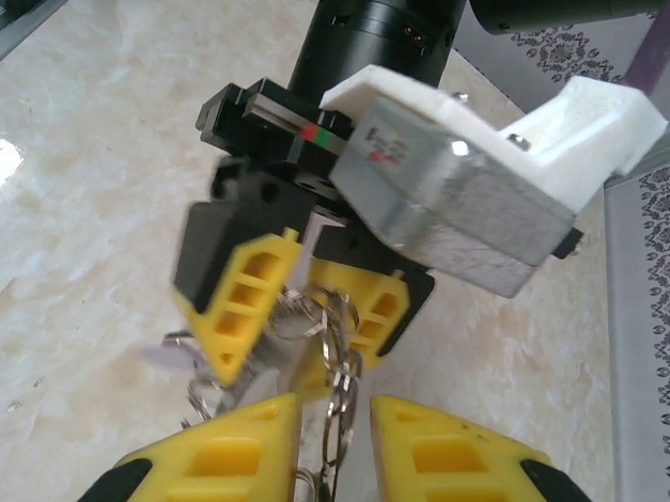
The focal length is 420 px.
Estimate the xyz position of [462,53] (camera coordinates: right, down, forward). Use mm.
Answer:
(199, -308, 657)

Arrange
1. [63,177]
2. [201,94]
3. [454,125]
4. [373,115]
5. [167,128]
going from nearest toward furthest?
[454,125], [373,115], [63,177], [167,128], [201,94]

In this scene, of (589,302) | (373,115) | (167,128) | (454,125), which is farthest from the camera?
(589,302)

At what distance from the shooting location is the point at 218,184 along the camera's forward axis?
0.154 m

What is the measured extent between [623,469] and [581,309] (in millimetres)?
196

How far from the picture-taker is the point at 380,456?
0.218 feet

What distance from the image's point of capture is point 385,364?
0.366 meters

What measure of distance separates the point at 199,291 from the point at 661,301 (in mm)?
676

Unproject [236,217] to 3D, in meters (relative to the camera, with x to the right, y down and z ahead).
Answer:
(-0.029, -0.010, 0.123)

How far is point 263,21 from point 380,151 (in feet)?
1.265

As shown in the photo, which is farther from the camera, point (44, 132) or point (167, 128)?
point (167, 128)

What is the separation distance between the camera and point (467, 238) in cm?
8.3

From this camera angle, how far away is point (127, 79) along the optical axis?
1.058ft

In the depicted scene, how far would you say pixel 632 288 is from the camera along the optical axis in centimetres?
62.3

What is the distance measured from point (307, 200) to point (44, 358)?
0.209m

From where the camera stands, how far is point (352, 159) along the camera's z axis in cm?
11.1

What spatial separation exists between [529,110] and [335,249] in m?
0.657

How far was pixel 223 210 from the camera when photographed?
0.413 feet

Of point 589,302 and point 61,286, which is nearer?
point 61,286

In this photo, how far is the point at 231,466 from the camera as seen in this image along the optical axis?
0.235 feet

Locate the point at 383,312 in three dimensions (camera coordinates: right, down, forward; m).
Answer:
(0.019, 0.024, 0.165)

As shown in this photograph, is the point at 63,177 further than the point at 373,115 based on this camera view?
Yes

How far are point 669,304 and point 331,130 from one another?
2.122ft
